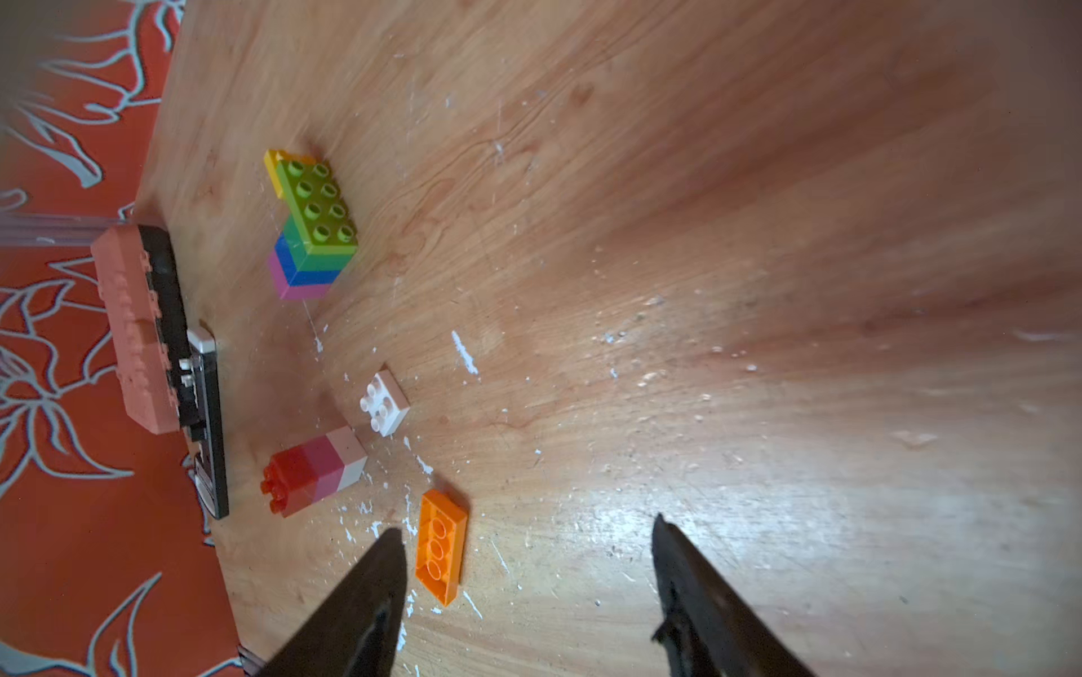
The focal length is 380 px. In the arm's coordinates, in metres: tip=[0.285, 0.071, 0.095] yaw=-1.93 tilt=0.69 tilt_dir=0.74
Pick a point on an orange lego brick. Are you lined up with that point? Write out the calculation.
Orange lego brick: at (441, 537)
Going straight down, the gripper lands at: (647, 430)
Error right in the image ≈ -0.122 m
Error up in the image ≈ -0.094 m
Image right, in the arm's axes = (cos(yaw), sin(yaw)) = (cos(-1.93), sin(-1.93)) = (-0.352, -0.936)
Image up, in the arm's axes = (-sin(yaw), cos(yaw)) = (0.936, -0.352)
Move = error right * image right + error up * image up = -0.122 * (-0.352, -0.936) + (-0.094) * (0.936, -0.352) = (-0.045, 0.147) m
Goal = tip + move = (0.285, 0.071) + (-0.045, 0.147) = (0.240, 0.218) m
Distance to move = sqrt((-0.045)^2 + 0.147^2) = 0.154 m
Lined up (within 0.02 m)? 0.154 >= 0.02, so no
